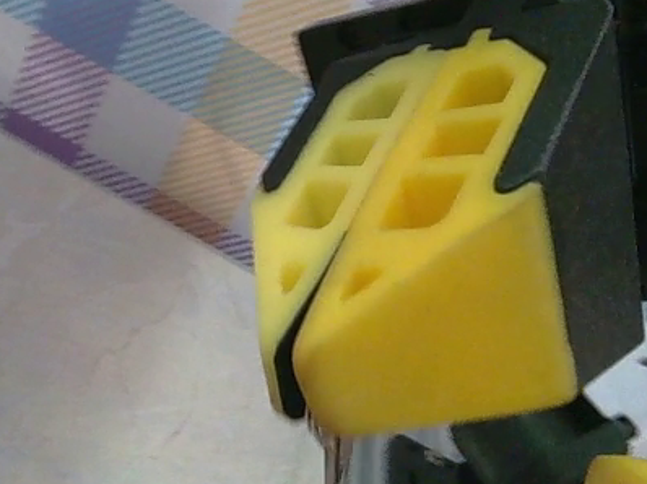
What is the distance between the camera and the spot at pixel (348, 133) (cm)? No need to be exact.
Maybe 11 cm.

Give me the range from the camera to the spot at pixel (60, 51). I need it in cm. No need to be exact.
About 62 cm from the camera.

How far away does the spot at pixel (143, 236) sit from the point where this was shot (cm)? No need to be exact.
Somewhere near 55 cm.

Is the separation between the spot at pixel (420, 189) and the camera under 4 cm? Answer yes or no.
no

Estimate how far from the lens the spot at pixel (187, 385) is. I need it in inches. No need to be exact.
Maybe 17 in.

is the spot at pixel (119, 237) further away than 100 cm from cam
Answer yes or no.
no

